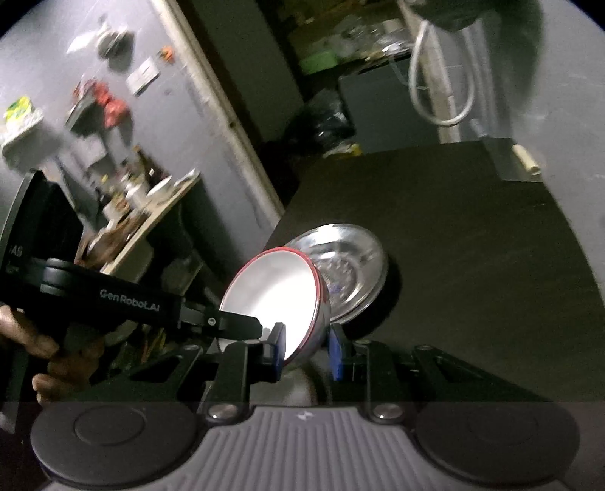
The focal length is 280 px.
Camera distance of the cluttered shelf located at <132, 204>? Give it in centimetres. About 112.3 cm
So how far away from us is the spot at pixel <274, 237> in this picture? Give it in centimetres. About 49.0 cm
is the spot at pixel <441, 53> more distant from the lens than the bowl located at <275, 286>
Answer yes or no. Yes
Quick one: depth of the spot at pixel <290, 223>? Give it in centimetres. About 50.5 cm
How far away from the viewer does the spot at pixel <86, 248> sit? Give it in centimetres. About 94.7 cm
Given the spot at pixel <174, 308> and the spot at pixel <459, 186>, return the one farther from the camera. The spot at pixel <459, 186>
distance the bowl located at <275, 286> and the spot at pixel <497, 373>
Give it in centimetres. About 20.4 cm
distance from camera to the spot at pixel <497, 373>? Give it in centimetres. About 19.0 cm
